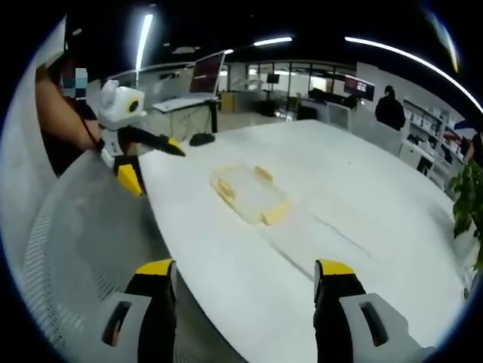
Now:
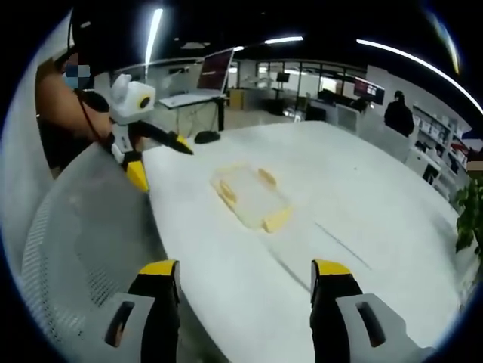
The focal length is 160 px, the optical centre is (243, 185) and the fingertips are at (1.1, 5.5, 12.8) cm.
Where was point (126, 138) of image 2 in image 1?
[116, 142]
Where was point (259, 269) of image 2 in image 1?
[262, 261]
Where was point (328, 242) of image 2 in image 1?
[328, 233]
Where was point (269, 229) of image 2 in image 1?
[269, 222]
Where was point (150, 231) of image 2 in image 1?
[151, 231]
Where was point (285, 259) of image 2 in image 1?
[286, 250]
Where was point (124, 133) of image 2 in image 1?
[114, 138]
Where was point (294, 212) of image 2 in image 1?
[292, 206]
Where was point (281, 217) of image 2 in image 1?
[279, 211]
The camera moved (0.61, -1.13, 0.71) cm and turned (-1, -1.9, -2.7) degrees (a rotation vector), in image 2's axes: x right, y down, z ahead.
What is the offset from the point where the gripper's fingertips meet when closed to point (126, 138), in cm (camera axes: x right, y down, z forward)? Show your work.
In image 1: (116, 142)
Lens distortion: too large to triangulate
Depth by eye: about 20.4 cm
Right of the camera: about -19.4 cm
Down from the camera: about -7.9 cm
Offset = (right, down, depth) - fingertips = (-19.4, -7.9, 20.4) - (1.1, 5.5, 12.8) = (-20.5, -13.4, 7.6) cm
If I closed now, would that point be between the fingertips? no
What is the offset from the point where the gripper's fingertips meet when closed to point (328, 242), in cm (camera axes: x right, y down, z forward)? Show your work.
In image 1: (328, 233)
Lens distortion: too large to triangulate
Depth by eye: about 23.6 cm
Right of the camera: about 14.7 cm
Down from the camera: about 9.7 cm
Offset = (right, down, depth) - fingertips = (14.7, 9.7, 23.6) - (1.1, 5.5, 12.8) = (13.6, 4.2, 10.8) cm
If I closed now, would that point be between the fingertips? no
